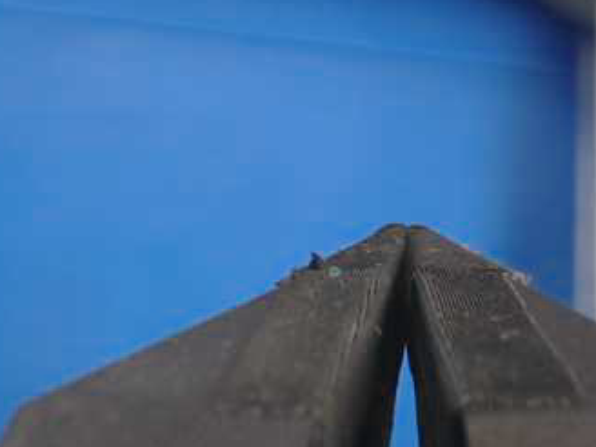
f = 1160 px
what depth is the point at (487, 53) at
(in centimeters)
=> 31 centimeters.
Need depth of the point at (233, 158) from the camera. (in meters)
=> 0.29 meters.
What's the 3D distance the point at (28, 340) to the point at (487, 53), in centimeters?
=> 14 centimeters.
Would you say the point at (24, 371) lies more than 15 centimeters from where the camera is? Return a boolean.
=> True
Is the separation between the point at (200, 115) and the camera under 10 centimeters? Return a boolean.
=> False
